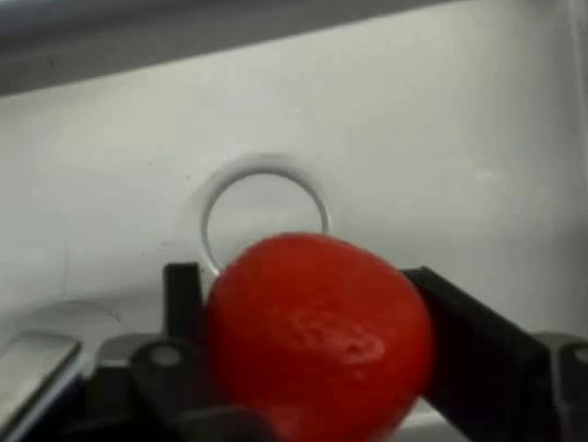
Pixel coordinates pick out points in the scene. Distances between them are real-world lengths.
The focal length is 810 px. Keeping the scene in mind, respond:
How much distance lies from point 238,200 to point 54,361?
0.14 meters

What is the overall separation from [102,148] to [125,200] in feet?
0.06

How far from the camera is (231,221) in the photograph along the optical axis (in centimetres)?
25.8

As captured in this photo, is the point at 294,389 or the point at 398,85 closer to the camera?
the point at 294,389

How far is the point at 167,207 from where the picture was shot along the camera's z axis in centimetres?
25.7

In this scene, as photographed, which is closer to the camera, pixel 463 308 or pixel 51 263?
pixel 463 308

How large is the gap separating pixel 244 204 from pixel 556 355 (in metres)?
0.14

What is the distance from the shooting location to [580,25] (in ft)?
0.83

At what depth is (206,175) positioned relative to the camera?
0.841 ft

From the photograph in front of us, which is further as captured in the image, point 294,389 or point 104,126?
point 104,126

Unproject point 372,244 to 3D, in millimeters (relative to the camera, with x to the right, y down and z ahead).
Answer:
(24, 7, 260)

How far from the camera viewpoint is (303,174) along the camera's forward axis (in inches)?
10.12

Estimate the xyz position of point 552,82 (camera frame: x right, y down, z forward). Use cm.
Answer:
(7.6, -4.1, 25.7)

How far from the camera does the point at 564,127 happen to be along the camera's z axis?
258 mm

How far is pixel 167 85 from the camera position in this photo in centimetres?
25.1

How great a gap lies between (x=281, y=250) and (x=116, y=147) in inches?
4.70

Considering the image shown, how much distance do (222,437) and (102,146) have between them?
173 mm

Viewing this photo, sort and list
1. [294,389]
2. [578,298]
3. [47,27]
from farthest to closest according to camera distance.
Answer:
[578,298], [47,27], [294,389]

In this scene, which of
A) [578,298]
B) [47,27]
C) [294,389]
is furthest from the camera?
[578,298]

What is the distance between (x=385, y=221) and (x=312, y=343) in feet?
0.42

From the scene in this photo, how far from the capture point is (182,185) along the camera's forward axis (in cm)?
25.6

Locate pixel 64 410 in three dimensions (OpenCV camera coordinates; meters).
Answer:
(-0.033, 0.027, 0.112)

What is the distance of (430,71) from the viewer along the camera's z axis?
255mm
